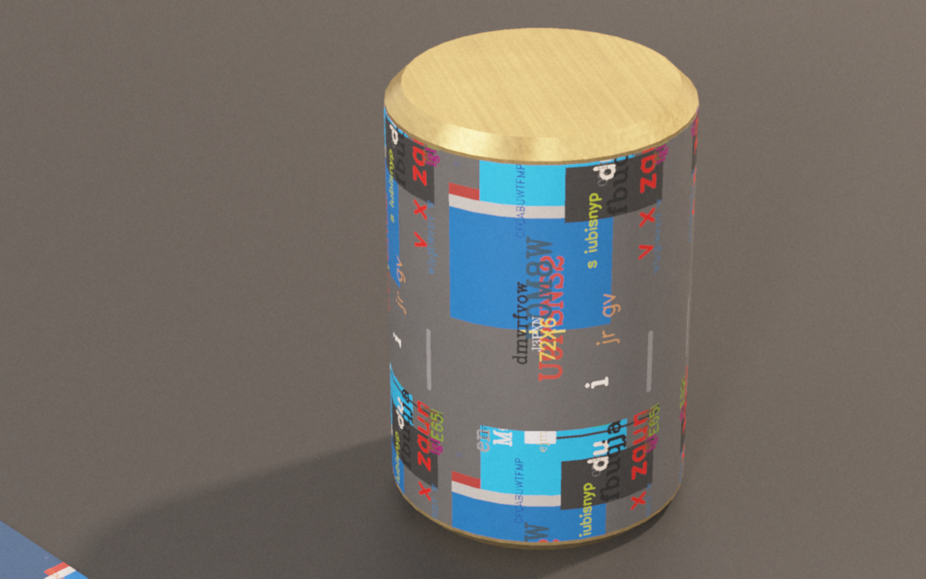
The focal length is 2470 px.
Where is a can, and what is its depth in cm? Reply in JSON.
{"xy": [540, 284], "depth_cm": 56.3}
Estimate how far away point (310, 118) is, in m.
0.834
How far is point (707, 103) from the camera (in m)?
0.843
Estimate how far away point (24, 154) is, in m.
0.810
